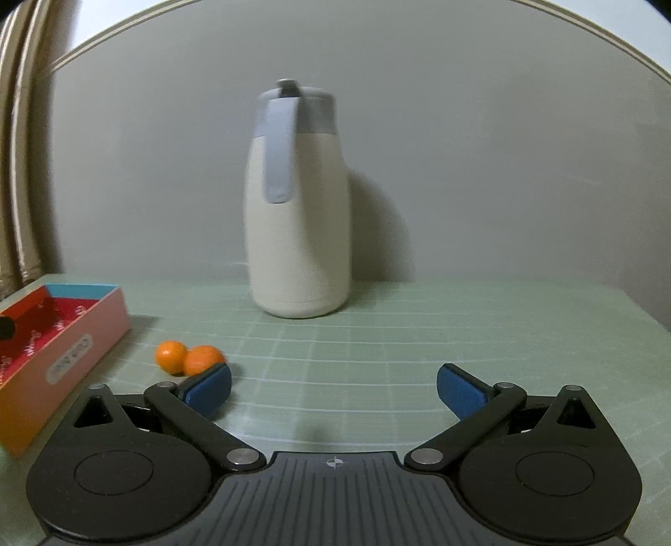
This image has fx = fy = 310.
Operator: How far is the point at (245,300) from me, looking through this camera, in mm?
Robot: 423 mm from the camera.
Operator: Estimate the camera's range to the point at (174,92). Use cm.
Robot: Around 42.0 cm.
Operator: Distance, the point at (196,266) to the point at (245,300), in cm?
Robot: I'd say 18.1 cm.
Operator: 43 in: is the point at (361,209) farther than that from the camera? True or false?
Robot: false
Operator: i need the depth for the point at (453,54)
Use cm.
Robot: It's roughly 36.3 cm from the lens.
